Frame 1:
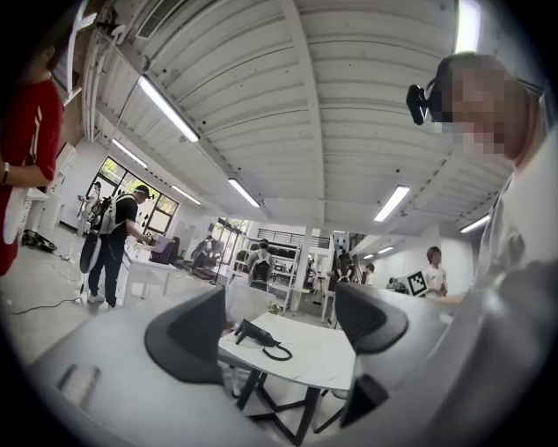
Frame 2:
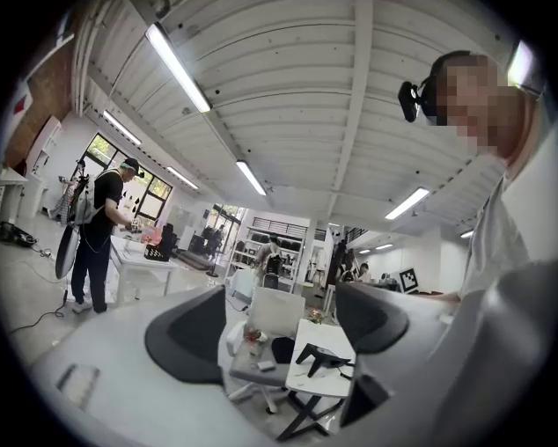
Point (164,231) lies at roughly 3.8 meters from the camera.
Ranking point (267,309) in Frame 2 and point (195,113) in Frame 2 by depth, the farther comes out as point (195,113) in Frame 2.
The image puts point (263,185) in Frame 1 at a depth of 3.2 meters.
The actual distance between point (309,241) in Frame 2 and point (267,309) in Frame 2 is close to 3.1 meters.
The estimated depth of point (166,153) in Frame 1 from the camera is 2.5 meters.
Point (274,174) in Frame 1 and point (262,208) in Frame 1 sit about 1.7 meters from each other.
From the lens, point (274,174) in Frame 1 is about 2.7 meters away.
